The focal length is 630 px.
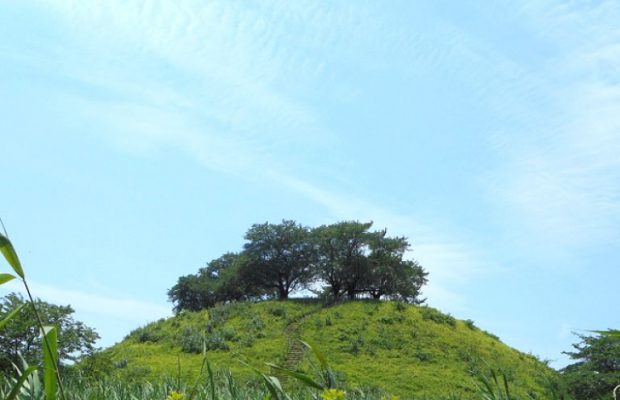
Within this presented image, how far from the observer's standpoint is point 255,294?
6388cm

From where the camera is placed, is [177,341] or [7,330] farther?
[177,341]

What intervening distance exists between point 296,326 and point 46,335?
46.4m

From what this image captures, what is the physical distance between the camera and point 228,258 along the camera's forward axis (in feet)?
234

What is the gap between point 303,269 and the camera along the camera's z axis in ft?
202

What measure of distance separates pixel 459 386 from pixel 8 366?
2423cm

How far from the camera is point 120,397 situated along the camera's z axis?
356cm

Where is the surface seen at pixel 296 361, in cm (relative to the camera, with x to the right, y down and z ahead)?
(-86, 1025, 4012)

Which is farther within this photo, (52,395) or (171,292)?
(171,292)

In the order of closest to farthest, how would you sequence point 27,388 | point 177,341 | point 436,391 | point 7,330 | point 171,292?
point 27,388 → point 7,330 → point 436,391 → point 177,341 → point 171,292

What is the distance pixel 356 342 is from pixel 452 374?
7.08 m

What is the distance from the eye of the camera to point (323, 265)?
6006cm

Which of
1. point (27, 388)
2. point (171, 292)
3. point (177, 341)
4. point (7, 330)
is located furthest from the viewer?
point (171, 292)

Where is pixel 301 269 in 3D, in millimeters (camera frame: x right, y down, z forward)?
(-828, 6772, 61625)

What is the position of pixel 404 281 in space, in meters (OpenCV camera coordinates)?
(8.85, 7.64, 59.25)

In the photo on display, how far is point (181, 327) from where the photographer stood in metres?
49.4

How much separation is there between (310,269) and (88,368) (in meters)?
40.5

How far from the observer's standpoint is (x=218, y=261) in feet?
234

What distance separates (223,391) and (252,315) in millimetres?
46918

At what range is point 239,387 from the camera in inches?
156

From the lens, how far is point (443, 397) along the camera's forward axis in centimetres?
530

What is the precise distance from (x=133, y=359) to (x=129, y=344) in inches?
283

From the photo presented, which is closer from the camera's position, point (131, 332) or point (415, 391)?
point (415, 391)
